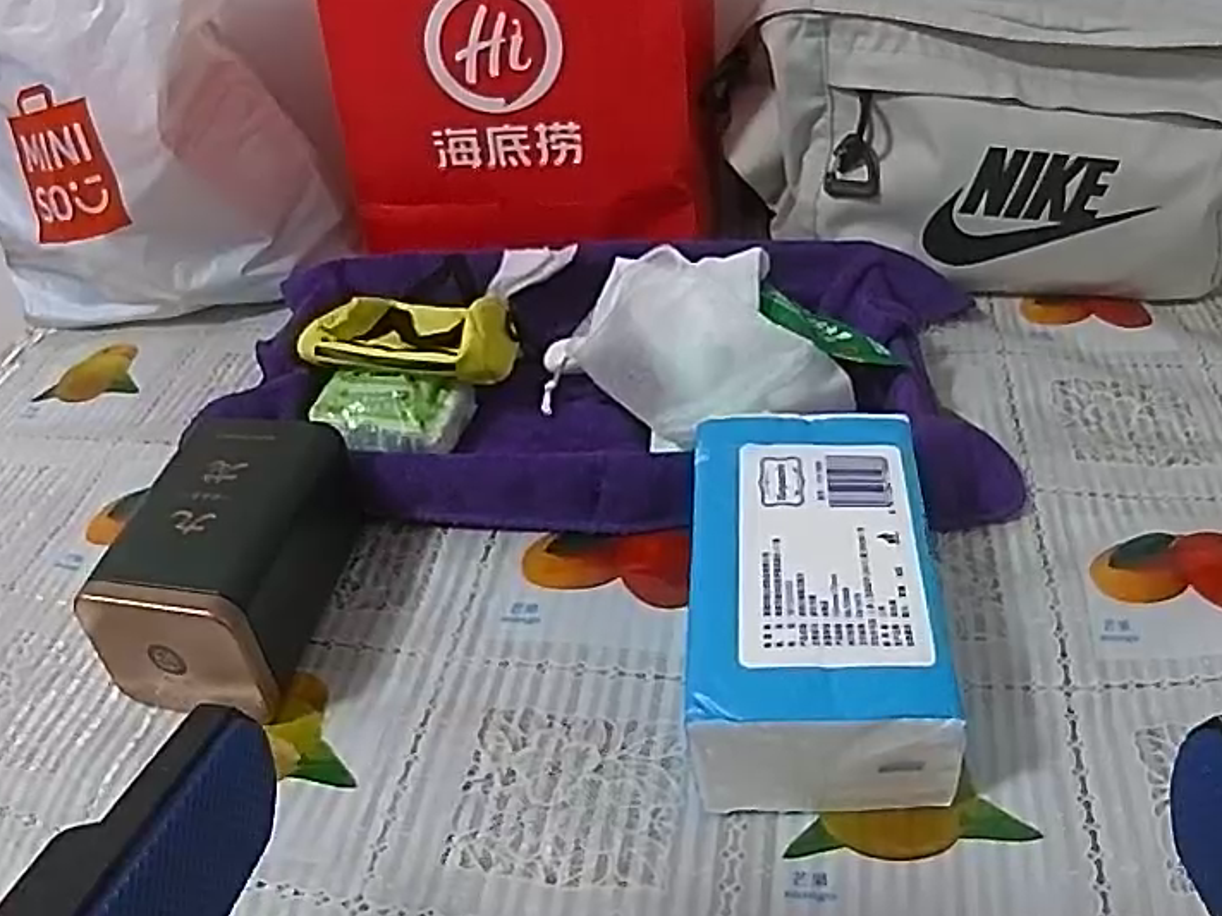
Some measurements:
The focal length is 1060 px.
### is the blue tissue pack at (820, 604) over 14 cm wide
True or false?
False

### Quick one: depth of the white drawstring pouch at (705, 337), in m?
Roughly 0.486 m

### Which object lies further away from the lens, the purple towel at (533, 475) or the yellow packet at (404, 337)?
The yellow packet

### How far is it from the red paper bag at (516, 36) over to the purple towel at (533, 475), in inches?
Roughly 11.0 in

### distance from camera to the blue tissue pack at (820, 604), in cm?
Roughly 35.2 cm

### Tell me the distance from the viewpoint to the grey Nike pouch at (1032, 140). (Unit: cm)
Roughly 58.1 cm

